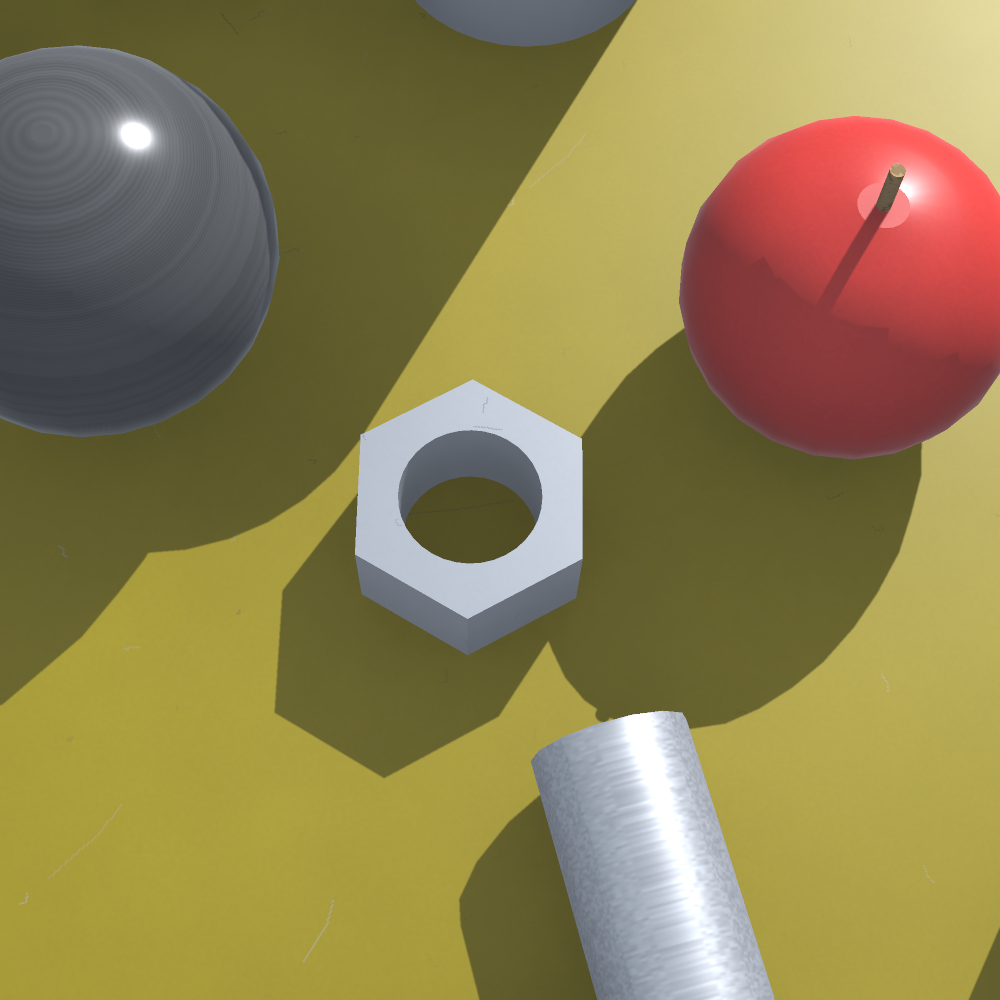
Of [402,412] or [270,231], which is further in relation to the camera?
[402,412]

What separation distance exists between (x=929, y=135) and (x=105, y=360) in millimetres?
143

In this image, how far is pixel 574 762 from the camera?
0.918 ft

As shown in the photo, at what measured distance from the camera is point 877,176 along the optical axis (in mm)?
287

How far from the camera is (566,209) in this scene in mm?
347

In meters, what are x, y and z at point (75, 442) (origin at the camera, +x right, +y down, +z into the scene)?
(-0.079, -0.011, 0.326)

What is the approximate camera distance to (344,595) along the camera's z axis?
1.035 feet

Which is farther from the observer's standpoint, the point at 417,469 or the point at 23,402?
the point at 417,469

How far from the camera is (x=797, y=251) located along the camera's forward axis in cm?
28.4

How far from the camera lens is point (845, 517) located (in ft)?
1.059

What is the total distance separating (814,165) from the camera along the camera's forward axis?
0.950 ft

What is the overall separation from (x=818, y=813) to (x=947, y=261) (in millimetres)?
96

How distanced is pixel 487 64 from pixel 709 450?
9.6 centimetres

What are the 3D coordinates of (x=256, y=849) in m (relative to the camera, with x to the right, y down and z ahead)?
(-0.041, 0.059, 0.298)

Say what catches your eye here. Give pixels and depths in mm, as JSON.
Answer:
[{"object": "ball", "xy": [123, 242], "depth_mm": 274}]

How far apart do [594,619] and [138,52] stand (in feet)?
0.498

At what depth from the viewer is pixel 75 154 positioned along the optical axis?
0.273 metres

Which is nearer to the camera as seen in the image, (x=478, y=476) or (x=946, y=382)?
(x=946, y=382)
